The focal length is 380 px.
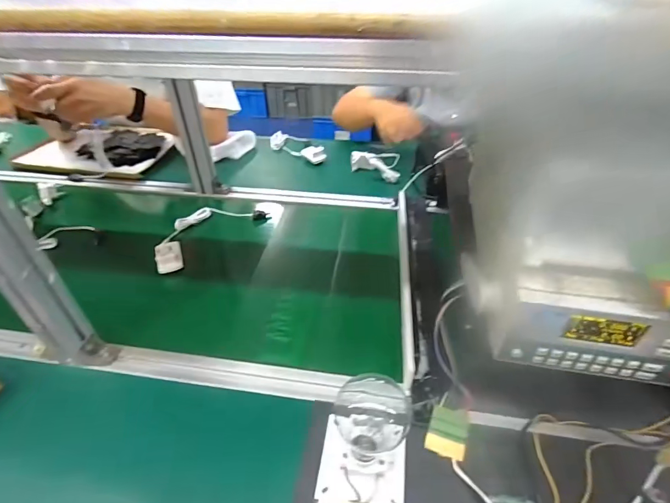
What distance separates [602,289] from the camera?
1.101ft

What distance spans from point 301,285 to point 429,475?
392mm

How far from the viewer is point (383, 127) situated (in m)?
0.883

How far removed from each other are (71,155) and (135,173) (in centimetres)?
28.0

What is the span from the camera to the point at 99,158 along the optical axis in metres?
0.872

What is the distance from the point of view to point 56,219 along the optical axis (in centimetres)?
84.9

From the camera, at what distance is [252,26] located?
260mm

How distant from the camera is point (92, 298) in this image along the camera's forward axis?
0.591m

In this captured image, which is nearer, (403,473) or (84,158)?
(403,473)

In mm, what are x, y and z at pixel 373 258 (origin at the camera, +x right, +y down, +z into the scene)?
(64, 11, 628)

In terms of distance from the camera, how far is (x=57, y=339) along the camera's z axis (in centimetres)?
48.0

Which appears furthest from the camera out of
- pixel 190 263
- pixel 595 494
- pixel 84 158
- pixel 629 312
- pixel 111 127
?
pixel 111 127

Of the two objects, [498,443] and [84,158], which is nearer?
[498,443]

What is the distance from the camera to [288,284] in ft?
2.384

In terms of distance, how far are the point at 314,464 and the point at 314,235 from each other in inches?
18.37

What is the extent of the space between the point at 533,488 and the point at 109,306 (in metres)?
0.620

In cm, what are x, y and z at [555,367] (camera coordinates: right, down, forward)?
(21.3, 11.2, 37.0)

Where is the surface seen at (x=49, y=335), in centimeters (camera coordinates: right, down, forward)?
(-35.1, 10.4, 47.0)

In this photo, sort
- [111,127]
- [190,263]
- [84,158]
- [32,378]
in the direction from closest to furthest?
1. [32,378]
2. [190,263]
3. [84,158]
4. [111,127]

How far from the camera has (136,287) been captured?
2.088 ft

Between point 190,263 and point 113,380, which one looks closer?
point 113,380

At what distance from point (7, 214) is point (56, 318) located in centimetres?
14.1

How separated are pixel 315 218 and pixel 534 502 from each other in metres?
0.597
